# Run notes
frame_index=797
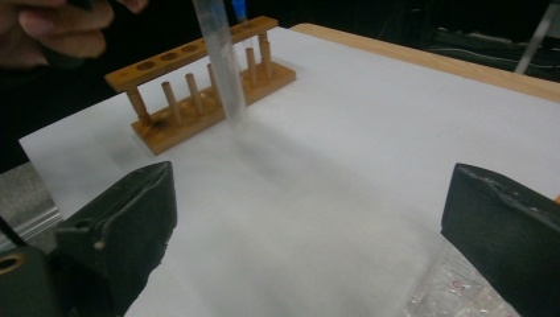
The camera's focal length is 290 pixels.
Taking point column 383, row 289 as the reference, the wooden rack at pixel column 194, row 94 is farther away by 140 mm.
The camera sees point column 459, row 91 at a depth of 392 mm.
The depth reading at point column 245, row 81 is 429 mm.
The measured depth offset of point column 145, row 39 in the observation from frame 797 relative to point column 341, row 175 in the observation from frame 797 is 673 mm.
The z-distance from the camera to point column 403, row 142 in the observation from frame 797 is 327 mm.
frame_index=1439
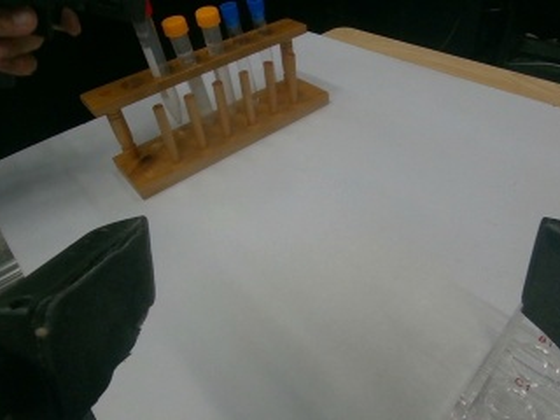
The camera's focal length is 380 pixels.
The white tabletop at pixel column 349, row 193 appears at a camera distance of 338 mm.
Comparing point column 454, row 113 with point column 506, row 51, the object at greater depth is point column 506, row 51.
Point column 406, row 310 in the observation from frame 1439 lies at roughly 249 mm from the camera.
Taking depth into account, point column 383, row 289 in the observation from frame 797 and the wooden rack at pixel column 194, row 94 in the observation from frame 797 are 291 mm apart.
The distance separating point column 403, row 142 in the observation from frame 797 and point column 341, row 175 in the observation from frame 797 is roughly 90 mm.
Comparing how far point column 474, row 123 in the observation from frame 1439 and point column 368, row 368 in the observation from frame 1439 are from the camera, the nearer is point column 368, row 368 in the observation from frame 1439.
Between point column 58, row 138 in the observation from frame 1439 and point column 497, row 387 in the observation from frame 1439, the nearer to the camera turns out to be point column 497, row 387 in the observation from frame 1439.
